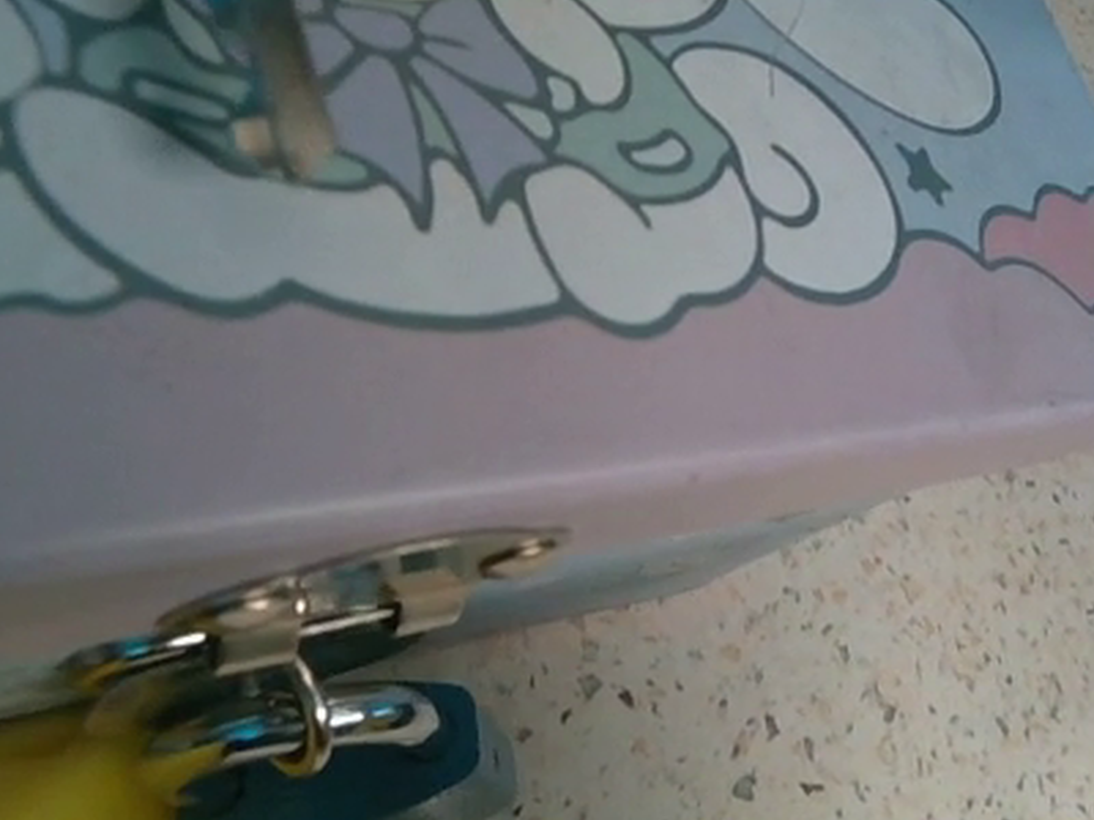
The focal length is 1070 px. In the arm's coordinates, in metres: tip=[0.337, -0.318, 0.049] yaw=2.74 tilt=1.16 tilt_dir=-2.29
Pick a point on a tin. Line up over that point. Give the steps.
Tin: pixel (600, 414)
Where the gripper would land: (468, 809)
Error right in the image ≈ -0.031 m (as if seen from straight overhead; perspective puts the point's pixel right of the landing spot)
Error up in the image ≈ 0.005 m
Image right, in the arm's axes = (cos(yaw), sin(yaw)) = (cos(2.74), sin(2.74)) = (-0.920, 0.391)
Image up, in the arm's axes = (-sin(yaw), cos(yaw)) = (-0.391, -0.920)
Move = error right * image right + error up * image up = -0.031 * (-0.920, 0.391) + 0.005 * (-0.391, -0.920) = (0.027, -0.017) m
Target = tip + move = (0.337, -0.318) + (0.027, -0.017) = (0.364, -0.335) m
Length of the move = sqrt(0.027^2 + (-0.017)^2) = 0.032 m
Lined up already (within 0.02 m)? 0.032 >= 0.02, so no
